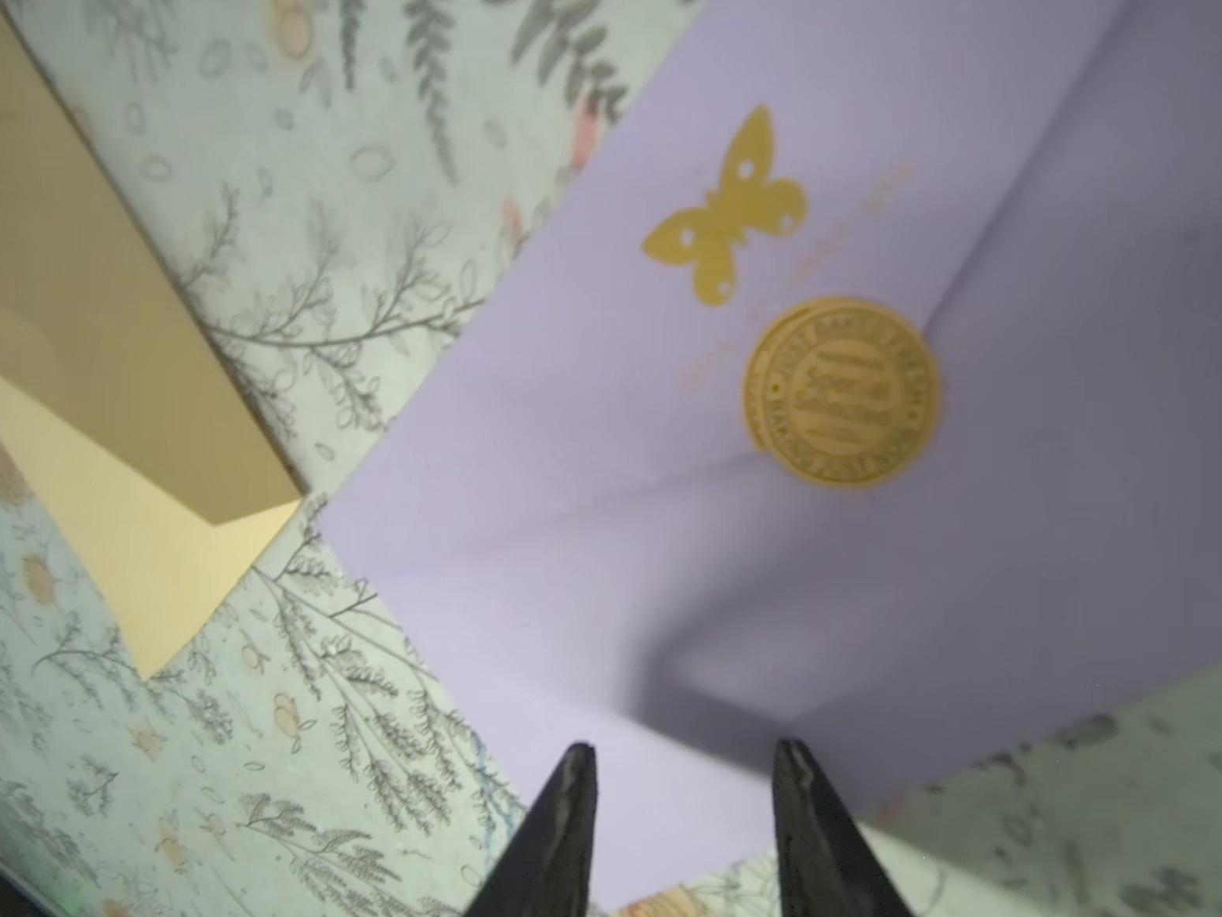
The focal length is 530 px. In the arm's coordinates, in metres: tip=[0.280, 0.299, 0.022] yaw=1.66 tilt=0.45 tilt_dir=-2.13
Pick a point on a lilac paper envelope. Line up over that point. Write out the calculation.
Lilac paper envelope: at (591, 530)
Where the gripper would land: (702, 741)
Gap right in the picture ≈ -0.023 m
Gap up in the picture ≈ 0.038 m
Picture right, in the arm's axes = (cos(yaw), sin(yaw)) = (cos(1.66), sin(1.66)) = (-0.089, 0.996)
Picture up, in the arm's axes = (-sin(yaw), cos(yaw)) = (-0.996, -0.089)
Move = gap right × picture right + gap up × picture up = -0.023 × (-0.089, 0.996) + 0.038 × (-0.996, -0.089) = (-0.036, -0.026) m
Target = tip + move = (0.280, 0.299) + (-0.036, -0.026) = (0.244, 0.273) m
Distance to move = √((-0.036)² + (-0.026)²) = 0.044 m
Lined up before moving (within 0.02 m)? 0.044 ≥ 0.02, so no
